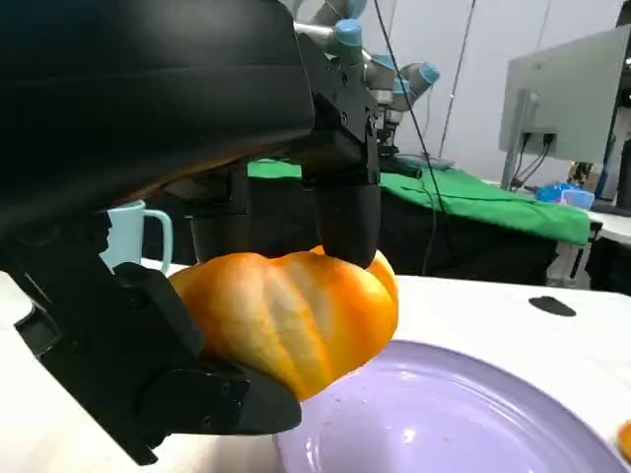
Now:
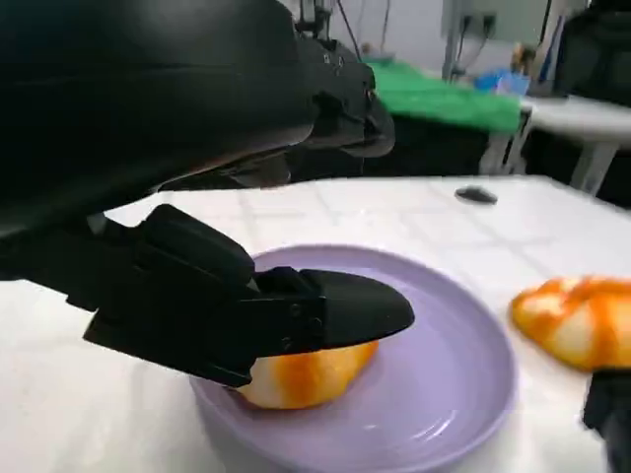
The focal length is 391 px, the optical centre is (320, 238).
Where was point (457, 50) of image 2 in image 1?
[517, 163]
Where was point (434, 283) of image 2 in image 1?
[524, 394]
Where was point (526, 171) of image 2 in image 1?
[591, 287]
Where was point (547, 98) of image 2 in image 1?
[611, 214]
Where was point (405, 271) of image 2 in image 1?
[490, 377]
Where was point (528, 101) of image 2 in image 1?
[595, 215]
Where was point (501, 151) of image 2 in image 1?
[569, 264]
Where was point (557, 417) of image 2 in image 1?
out of view
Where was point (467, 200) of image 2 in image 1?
[542, 310]
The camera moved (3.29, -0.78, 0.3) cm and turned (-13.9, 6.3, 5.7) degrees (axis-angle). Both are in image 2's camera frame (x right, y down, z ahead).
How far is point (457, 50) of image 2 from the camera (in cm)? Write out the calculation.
In image 1: (517, 163)
Lens distortion: small
Corrected for the turn = (517, 163) rotated by (13.9, -6.3, -5.7) degrees = (466, 46)
Parallax in x = 466 - 457 = 9 px, too small to triangulate
Estimated depth ≈ 134.2 cm
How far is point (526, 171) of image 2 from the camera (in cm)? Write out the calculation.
In image 1: (591, 287)
Lens distortion: small
Corrected for the turn = (591, 287) rotated by (13.9, -6.3, -5.7) degrees = (532, 168)
Parallax in x = 532 - 526 = 6 px, too small to triangulate
Estimated depth ≈ 158.7 cm
